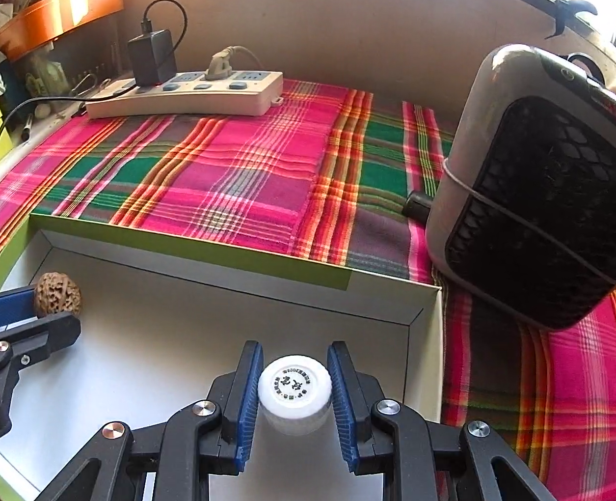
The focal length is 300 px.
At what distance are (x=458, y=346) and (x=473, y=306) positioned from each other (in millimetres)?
28

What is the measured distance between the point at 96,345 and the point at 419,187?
0.766 ft

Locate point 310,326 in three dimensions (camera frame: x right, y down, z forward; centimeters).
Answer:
(0.1, 3.5, 13.4)

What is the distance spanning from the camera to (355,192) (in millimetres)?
204

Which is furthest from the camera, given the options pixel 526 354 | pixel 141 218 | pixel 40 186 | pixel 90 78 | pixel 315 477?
pixel 90 78

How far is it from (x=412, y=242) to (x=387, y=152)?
0.104 meters

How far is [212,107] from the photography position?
0.878 ft

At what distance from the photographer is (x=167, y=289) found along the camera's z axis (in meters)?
0.142

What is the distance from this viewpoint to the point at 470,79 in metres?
0.314

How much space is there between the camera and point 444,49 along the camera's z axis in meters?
0.301

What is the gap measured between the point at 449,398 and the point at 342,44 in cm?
41.9

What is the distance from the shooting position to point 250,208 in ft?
0.611

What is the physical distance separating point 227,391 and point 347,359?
44 mm

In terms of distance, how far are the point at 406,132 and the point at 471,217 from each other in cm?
18.3

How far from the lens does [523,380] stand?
0.123 metres

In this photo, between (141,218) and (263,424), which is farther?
(141,218)

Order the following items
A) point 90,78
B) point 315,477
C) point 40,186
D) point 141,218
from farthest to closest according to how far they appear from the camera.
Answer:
point 90,78 → point 40,186 → point 141,218 → point 315,477

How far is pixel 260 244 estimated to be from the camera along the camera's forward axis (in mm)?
168

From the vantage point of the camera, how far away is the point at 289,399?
0.317ft

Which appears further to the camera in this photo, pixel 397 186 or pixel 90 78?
pixel 90 78

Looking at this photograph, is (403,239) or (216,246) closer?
(216,246)

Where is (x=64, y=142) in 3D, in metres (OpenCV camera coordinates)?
(-0.292, -0.140, 0.261)

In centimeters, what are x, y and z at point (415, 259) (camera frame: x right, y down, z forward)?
(6.2, 0.4, 16.8)
